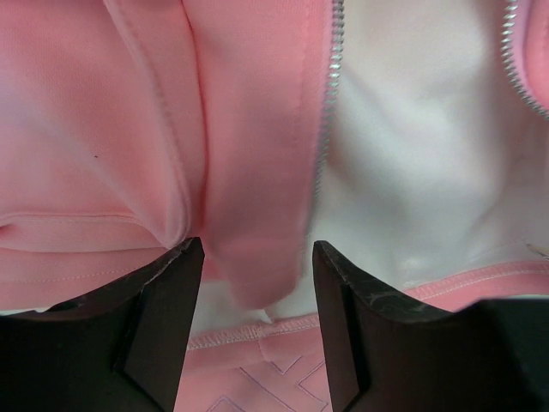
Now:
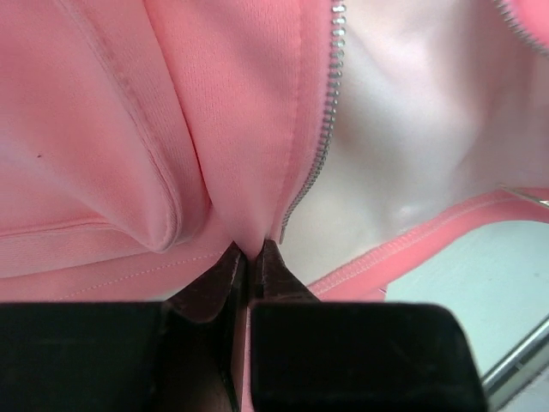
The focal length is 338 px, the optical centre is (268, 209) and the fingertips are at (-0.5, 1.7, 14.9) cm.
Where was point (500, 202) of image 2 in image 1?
[535, 273]
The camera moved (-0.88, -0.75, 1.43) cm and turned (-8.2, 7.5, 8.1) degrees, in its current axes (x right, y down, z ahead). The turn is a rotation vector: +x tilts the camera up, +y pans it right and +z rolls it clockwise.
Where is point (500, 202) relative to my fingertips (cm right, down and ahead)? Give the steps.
Same point in image 1: (535, 273)
Lens distortion: small
With the camera's turn undone = (535, 273) rotated by (8.2, -7.5, -8.1) degrees = (470, 189)
Disparity in x = 470 − 500 = -30 px
Pixels from centre = 470 − 268 = 202 px
Depth = (focal length × move right − pixels from centre × move ahead) / disparity = (338 × (-0.88) − 202 × 1.43) / (-30) = (-297.44 − 288.86) / (-30) = -586.3 / (-30) = 19.5 cm
Right of the camera ≈ 13.6 cm
Down from the camera ≈ -0.4 cm
Offset = (right, down, depth) − fingertips = (13.6, -0.4, 19.5) − (-0.5, 1.7, 14.9) = (14.1, -2.1, 4.6) cm
Between the fingers? no
